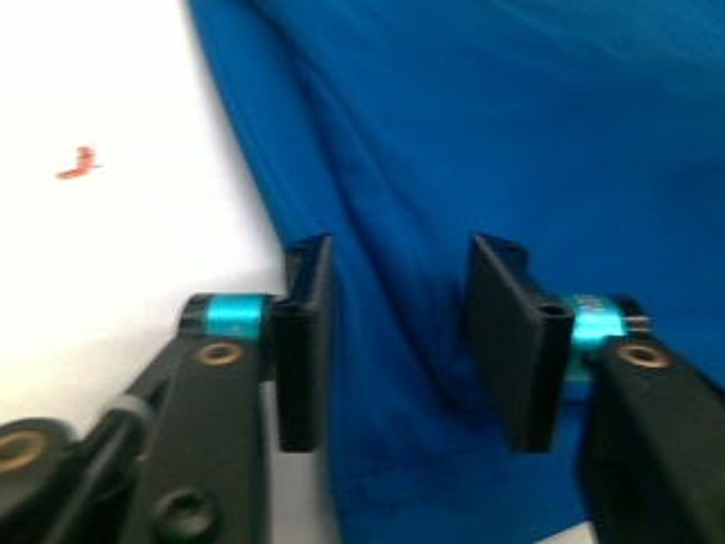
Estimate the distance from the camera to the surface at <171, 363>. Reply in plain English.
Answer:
It's 7.2 cm away.
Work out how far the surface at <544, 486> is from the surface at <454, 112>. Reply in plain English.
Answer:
Close to 10.3 cm.
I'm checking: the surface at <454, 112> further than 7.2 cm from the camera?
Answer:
Yes
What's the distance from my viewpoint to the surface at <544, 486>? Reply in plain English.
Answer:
8.9 cm or so.
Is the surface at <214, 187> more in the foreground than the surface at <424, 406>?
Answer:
No
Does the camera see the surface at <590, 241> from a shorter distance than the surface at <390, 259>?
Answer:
No
